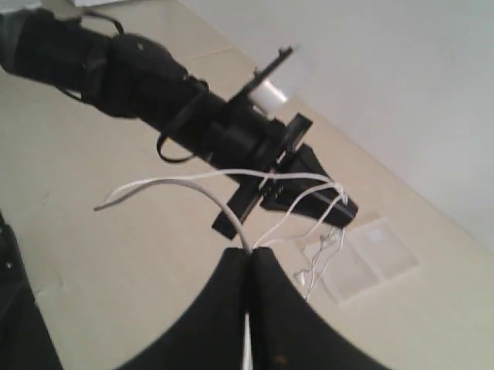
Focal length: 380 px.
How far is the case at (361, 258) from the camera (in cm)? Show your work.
Physical size ≈ 10.2 cm
Edge pixels: (346, 234), (377, 284)
Size in pixels = sqrt((377 - 346)^2 + (284 - 234)^2) = 59 px
Distance from the camera = focal length * physical size / size in pixels = 380 * 10.2 / 59 = 65.7 cm
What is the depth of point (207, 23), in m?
1.235
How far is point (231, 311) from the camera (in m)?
0.080
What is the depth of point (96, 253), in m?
0.641
